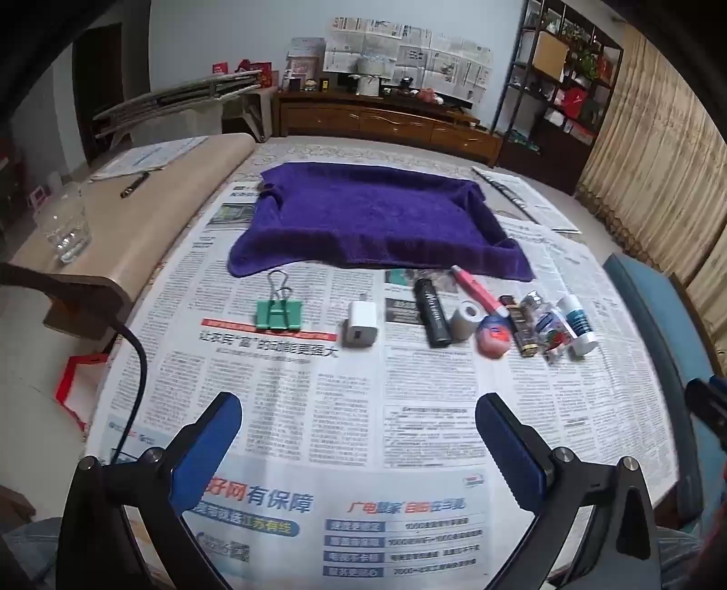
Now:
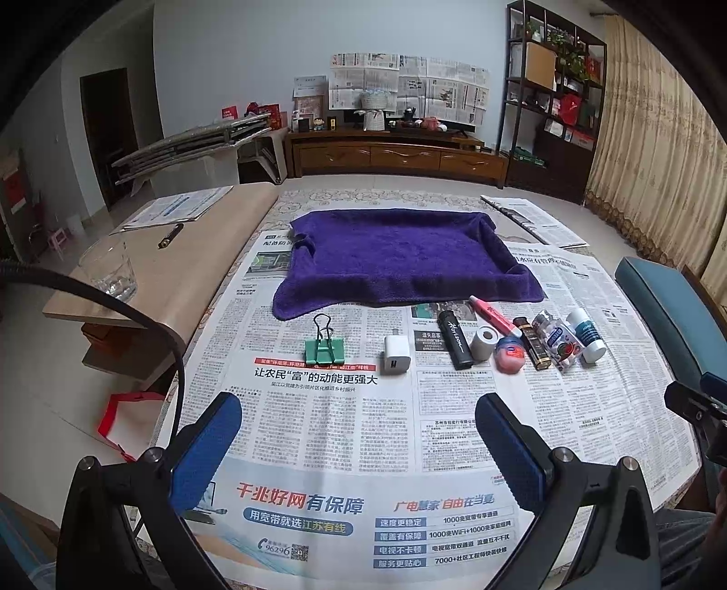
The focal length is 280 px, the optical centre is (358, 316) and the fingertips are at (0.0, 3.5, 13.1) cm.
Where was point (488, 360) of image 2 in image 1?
[468, 339]
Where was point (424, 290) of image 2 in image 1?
[400, 253]
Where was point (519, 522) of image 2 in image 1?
[491, 531]
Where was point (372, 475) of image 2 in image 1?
[323, 468]
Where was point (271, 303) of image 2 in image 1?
[227, 258]
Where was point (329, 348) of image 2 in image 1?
[283, 311]
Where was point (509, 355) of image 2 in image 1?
[492, 337]
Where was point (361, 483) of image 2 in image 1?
[311, 476]
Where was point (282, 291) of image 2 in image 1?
[240, 244]
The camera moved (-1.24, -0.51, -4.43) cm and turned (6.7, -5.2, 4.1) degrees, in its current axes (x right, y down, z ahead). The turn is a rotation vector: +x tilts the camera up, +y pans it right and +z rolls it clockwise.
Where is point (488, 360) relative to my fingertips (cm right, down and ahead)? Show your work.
Same point in image 1: (468, 339)
Lens distortion: too large to triangulate
Depth by eye ~ 29.7 cm
Right of the camera ~ 15.0 cm
Down from the camera ~ 5.1 cm
Offset = (right, down, depth) - fingertips = (15.0, 5.1, 29.7) - (0.0, 3.5, 13.1) = (15.0, 1.6, 16.6) cm
Between the fingers? no
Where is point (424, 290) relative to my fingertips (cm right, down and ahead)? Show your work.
Same point in image 1: (400, 253)
Lens distortion: small
Corrected for the turn = (400, 253) rotated by (-6.7, 5.2, -4.1) degrees = (422, 282)
Parallax in y = 282 - 290 = -8 px, too small to triangulate
Depth by eye ~ 35.3 cm
Right of the camera = (x - centre x) * depth / focal length = (424 - 358) * 35.3 / 280 = 8.3 cm
Down from the camera = (y - centre y) * depth / focal length = (290 - 316) * 35.3 / 280 = -3.3 cm
Offset = (right, down, depth) - fingertips = (8.3, -3.3, 35.3) - (0.0, 3.5, 13.1) = (8.3, -6.8, 22.2) cm
Between the fingers? no
